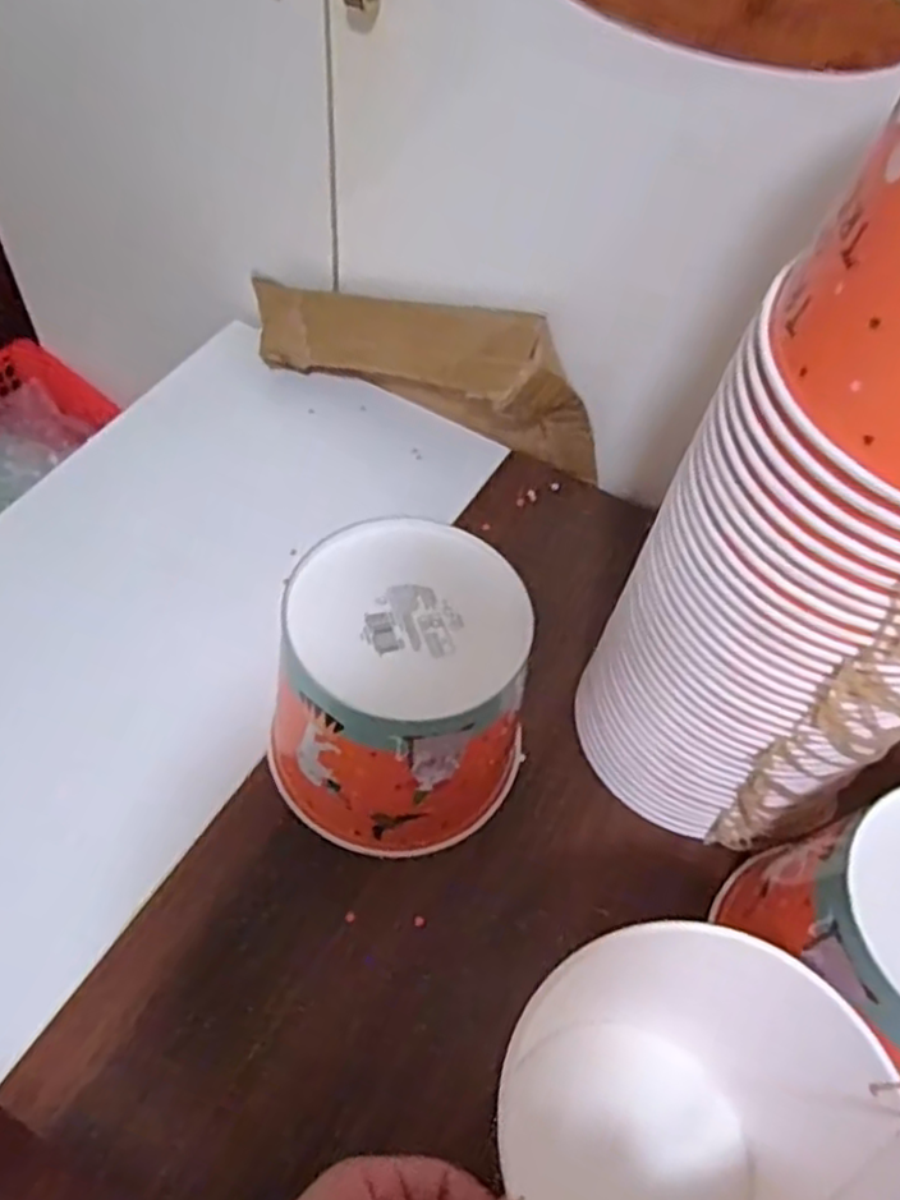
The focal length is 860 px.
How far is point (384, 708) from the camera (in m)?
0.43
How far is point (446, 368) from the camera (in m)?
0.64
